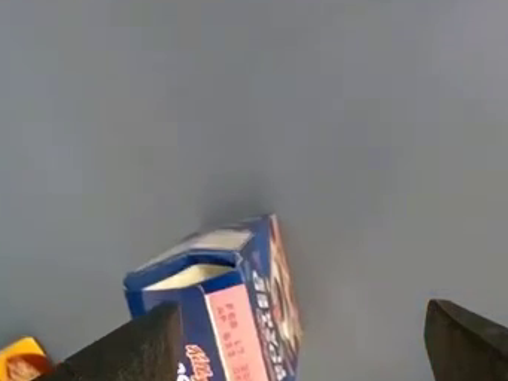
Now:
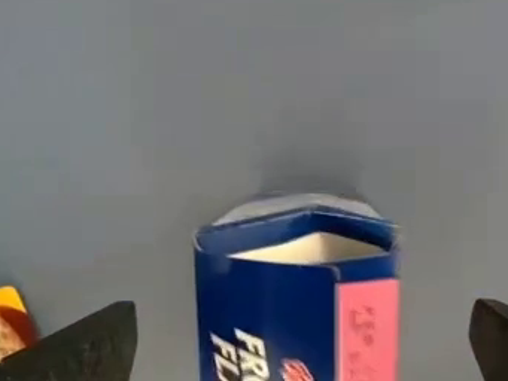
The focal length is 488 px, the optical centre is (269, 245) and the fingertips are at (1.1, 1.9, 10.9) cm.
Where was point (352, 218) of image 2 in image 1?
[211, 253]
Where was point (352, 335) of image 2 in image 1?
[222, 323]
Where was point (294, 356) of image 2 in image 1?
[191, 342]
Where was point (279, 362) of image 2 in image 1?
[183, 348]
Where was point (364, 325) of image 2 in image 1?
[228, 315]
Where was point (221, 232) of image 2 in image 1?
[137, 276]
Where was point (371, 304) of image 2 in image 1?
[230, 302]
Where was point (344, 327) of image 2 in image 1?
[215, 319]
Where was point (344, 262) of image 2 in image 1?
[207, 280]
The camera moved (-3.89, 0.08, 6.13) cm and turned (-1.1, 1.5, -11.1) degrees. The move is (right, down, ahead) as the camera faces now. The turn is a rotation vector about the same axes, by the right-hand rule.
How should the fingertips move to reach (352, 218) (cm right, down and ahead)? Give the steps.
Same point in image 1: (211, 253)
Lens distortion: small
Corrected for the turn = (211, 253) rotated by (1.1, -1.5, 11.1) degrees = (199, 231)
Shift in x = 199 - 352 = -153 px
Pixels from centre = 199 - 269 = -70 px
Depth = (focal length * move right - pixels from centre * move ahead) / shift = (488 * (-3.89) - (-70) * 6.13) / (-153) = (-1898.32 - (-429.1)) / (-153) = -1469.22 / (-153) = 9.6 cm
Right of the camera = (x - centre x) * depth / focal length = (352 - 269) * 9.6 / 488 = 1.6 cm
Down from the camera = (y - centre y) * depth / focal length = (218 - 245) * 9.6 / 488 = -0.5 cm
Offset = (right, down, depth) - fingertips = (1.6, -0.5, 9.6) - (1.1, 1.9, 10.9) = (0.5, -2.4, -1.3) cm
Between the fingers? no
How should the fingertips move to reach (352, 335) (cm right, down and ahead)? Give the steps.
Same point in image 1: (222, 323)
Lens distortion: small
Corrected for the turn = (222, 323) rotated by (1.1, -1.5, 11.1) degrees = (196, 302)
Shift in x = 196 - 352 = -156 px
Pixels from centre = 196 - 269 = -73 px
Depth = (focal length * move right - pixels from centre * move ahead) / shift = (488 * (-3.89) - (-73) * 6.13) / (-156) = (-1898.32 - (-447.49)) / (-156) = -1450.83 / (-156) = 9.3 cm
Right of the camera = (x - centre x) * depth / focal length = (352 - 269) * 9.3 / 488 = 1.6 cm
Down from the camera = (y - centre y) * depth / focal length = (335 - 245) * 9.3 / 488 = 1.7 cm
Offset = (right, down, depth) - fingertips = (1.6, 1.7, 9.3) - (1.1, 1.9, 10.9) = (0.5, -0.2, -1.6) cm
Between the fingers? yes
